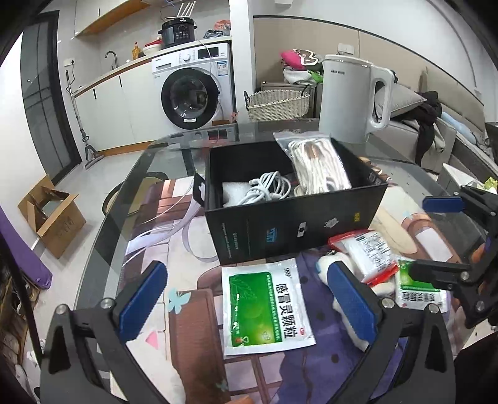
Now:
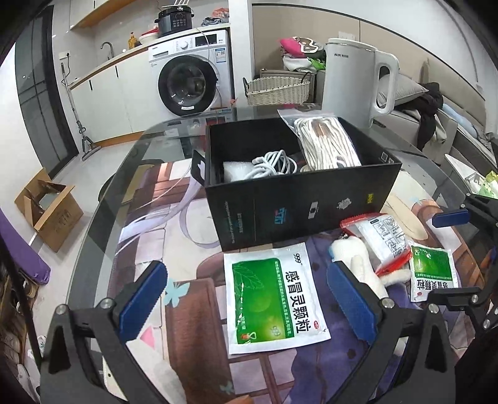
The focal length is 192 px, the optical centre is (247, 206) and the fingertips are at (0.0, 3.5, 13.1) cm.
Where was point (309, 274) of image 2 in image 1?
[298, 286]
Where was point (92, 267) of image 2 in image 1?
[98, 278]
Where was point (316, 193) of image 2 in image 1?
[305, 214]
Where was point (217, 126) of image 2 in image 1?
[216, 149]
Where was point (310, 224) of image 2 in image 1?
[299, 241]
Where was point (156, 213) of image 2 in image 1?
[160, 228]
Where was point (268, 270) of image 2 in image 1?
[261, 283]
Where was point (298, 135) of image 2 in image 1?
[291, 158]
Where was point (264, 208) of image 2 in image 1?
[257, 228]
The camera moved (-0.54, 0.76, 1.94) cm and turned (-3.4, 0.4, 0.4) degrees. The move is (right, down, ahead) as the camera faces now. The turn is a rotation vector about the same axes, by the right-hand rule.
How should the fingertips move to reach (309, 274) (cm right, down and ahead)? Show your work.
Same point in image 1: (298, 286)
Lens distortion: small
Without the rotation = (298, 286) rotated by (3.4, -0.4, -0.4) degrees = (296, 272)
Disparity in x = 296 - 309 = -13 px
Pixels from centre = 296 - 247 = 49 px
Depth = (focal length * move right - pixels from centre * move ahead) / disparity = (192 * (-0.54) - 49 * 1.94) / (-13) = (-103.68 - 95.06) / (-13) = -198.74 / (-13) = 15.3 cm
Right of the camera ≈ 5.4 cm
Down from the camera ≈ 5.9 cm
Offset = (right, down, depth) - fingertips = (5.4, 5.9, 15.3) - (0.0, 3.5, 13.1) = (5.4, 2.4, 2.2) cm
Is that point where the fingertips would close? no
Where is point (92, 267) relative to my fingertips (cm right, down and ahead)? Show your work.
Same point in image 1: (98, 278)
Lens distortion: too large to triangulate
Depth ≈ 15.5 cm
Right of the camera ≈ -17.6 cm
Down from the camera ≈ 6.9 cm
Offset = (right, down, depth) - fingertips = (-17.6, 6.9, 15.5) - (0.0, 3.5, 13.1) = (-17.6, 3.4, 2.4) cm
Is that point where the fingertips would close? no
